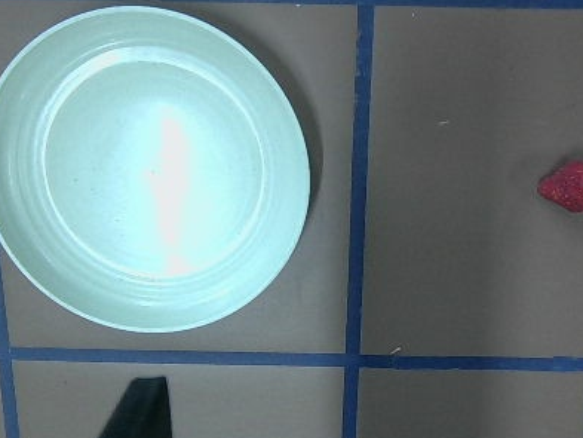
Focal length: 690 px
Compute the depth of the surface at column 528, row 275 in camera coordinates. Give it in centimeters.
About 44.6 centimeters.
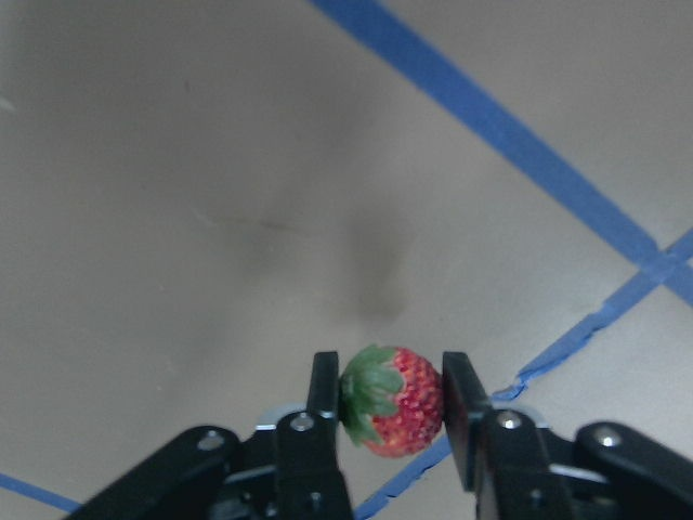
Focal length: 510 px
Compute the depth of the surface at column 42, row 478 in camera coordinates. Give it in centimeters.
About 21.3 centimeters.
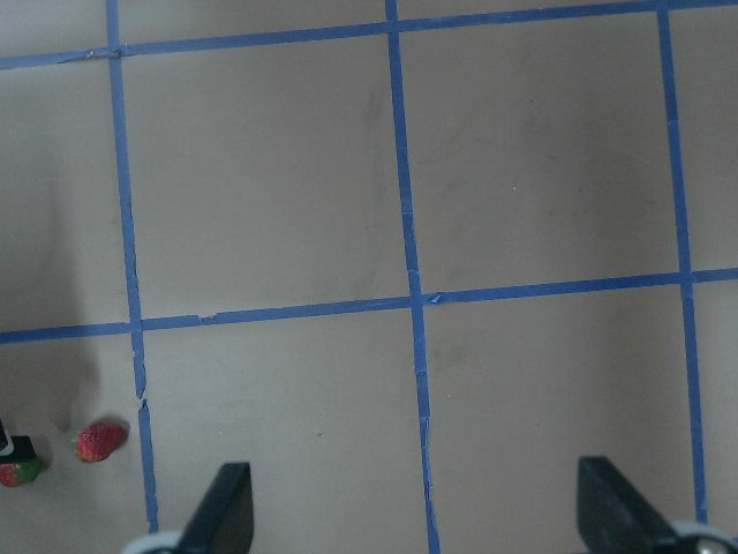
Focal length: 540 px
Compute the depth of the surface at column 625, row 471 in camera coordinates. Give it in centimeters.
About 46.6 centimeters.
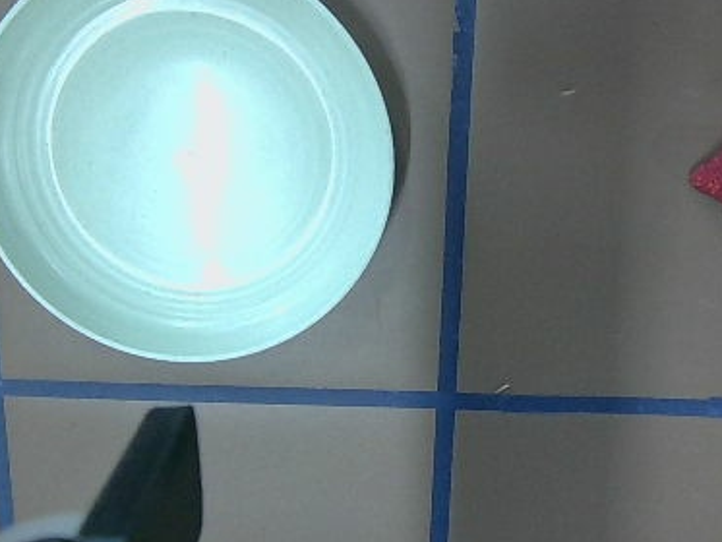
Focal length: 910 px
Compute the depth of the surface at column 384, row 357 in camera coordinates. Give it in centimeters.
About 47.0 centimeters.
